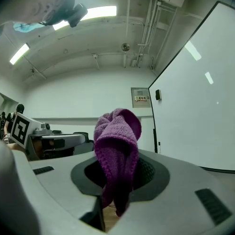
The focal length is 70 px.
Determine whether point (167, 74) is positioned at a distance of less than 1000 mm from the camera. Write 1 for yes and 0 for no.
1
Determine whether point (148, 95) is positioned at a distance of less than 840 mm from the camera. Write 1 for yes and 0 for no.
0
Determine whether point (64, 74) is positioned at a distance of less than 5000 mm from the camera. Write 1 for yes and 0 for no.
1
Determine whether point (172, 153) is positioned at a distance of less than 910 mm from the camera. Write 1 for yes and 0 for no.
1
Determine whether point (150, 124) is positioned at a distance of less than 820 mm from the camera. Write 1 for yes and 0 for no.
0
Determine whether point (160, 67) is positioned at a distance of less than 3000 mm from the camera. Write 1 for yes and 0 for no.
1
